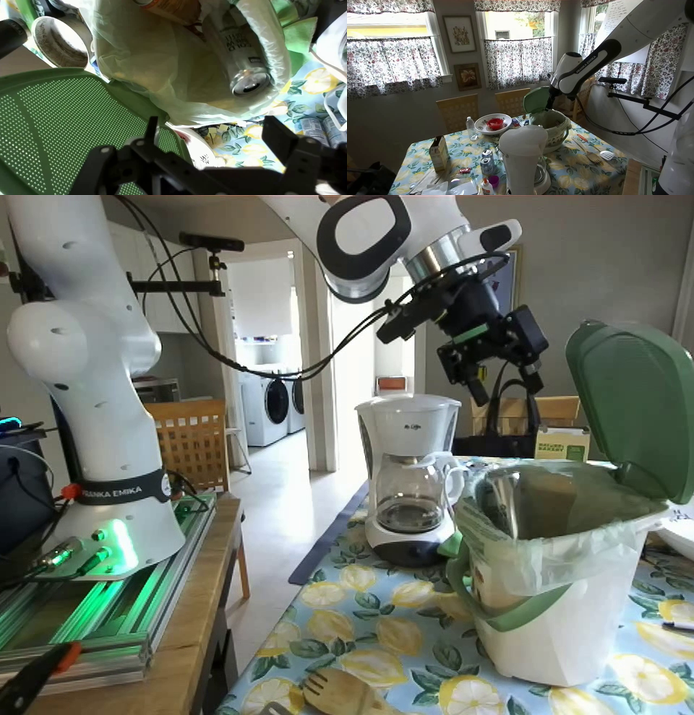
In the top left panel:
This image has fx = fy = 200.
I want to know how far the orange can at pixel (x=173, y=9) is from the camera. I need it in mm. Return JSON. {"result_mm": 307}
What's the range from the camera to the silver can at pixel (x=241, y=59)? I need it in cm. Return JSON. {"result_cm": 27.1}
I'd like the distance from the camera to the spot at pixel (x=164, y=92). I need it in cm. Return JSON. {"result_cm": 30.5}
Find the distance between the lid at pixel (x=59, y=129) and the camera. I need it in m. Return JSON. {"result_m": 0.217}
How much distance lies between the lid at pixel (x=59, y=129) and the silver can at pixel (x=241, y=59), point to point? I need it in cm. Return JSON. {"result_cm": 23.9}
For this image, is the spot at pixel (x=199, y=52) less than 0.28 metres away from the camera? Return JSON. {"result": false}
